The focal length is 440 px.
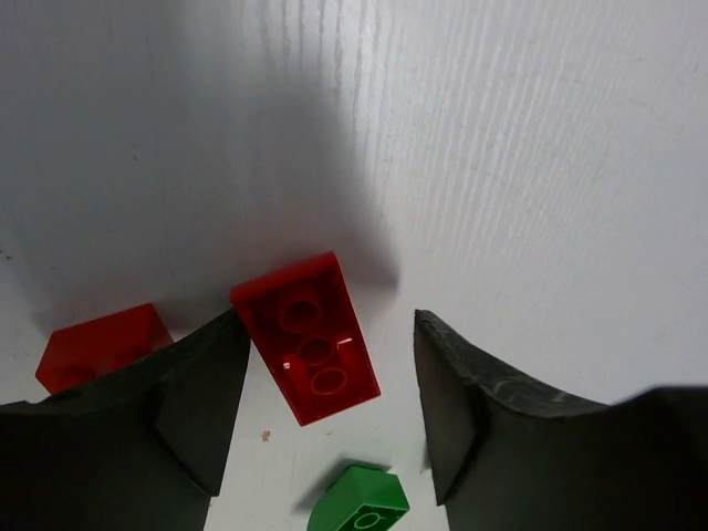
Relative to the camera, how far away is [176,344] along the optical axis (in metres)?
0.106

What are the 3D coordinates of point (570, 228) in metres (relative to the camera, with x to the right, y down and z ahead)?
(0.089, -0.016, 0.170)

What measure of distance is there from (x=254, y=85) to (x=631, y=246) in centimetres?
16.8

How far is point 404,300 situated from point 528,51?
3.61 inches

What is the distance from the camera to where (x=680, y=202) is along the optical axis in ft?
0.590

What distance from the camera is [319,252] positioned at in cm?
14.5

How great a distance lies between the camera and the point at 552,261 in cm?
17.8

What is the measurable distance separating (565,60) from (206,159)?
11.2cm

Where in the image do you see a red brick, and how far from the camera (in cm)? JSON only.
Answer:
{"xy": [310, 349], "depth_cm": 14.1}

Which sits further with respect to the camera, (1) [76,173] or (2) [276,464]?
(2) [276,464]

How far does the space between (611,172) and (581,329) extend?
0.082m

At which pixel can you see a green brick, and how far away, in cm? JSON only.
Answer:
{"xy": [360, 502], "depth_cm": 19.8}

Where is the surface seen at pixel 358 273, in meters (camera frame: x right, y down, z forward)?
(0.005, 0.001, 0.155)

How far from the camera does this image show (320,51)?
113mm

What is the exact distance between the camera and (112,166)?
0.375 feet

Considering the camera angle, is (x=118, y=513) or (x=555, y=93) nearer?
(x=118, y=513)

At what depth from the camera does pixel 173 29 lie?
0.333 feet

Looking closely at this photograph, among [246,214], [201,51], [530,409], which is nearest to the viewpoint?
[530,409]

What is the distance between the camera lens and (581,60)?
13.3cm
